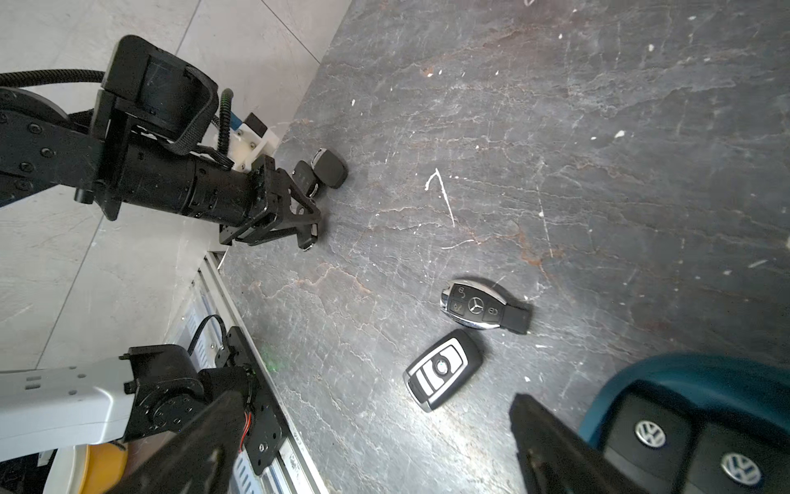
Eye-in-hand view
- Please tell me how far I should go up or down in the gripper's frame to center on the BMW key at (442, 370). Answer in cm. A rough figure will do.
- Down 11 centimeters
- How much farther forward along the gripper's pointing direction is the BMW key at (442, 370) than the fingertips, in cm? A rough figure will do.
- About 11 centimeters
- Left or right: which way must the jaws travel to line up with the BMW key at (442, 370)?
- Right
